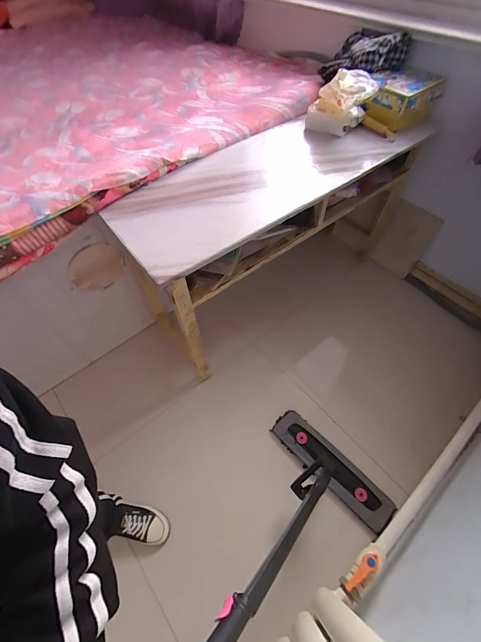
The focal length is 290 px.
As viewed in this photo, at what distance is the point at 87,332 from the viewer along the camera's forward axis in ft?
3.508

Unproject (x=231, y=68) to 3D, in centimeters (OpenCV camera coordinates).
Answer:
(-4.4, -117.8, 135.4)

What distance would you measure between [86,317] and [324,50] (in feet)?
5.151

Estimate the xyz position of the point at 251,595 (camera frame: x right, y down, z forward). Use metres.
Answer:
(0.017, 0.447, 0.472)

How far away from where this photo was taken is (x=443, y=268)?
1.356m

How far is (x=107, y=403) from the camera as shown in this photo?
1.109 m

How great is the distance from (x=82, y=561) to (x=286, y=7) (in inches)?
70.72

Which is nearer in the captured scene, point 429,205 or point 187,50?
point 429,205

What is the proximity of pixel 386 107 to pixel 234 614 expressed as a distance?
1393 millimetres

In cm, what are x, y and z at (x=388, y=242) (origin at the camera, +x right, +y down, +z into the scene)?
(74.8, -39.6, 146.4)

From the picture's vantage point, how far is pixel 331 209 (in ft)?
3.459

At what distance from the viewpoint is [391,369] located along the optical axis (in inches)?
66.95

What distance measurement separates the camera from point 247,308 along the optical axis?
220.4 centimetres

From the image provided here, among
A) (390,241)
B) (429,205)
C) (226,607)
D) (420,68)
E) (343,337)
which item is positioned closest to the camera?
(226,607)

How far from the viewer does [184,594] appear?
79.8 cm

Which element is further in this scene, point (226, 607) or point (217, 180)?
point (217, 180)

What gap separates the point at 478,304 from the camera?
1.311 m

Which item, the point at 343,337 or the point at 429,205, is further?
the point at 343,337

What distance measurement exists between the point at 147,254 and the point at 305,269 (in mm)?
1390

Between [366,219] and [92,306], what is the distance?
131.0cm

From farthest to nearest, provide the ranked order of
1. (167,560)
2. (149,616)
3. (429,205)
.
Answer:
(429,205), (167,560), (149,616)

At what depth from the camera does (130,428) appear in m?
1.089

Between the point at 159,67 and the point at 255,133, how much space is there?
2.561ft
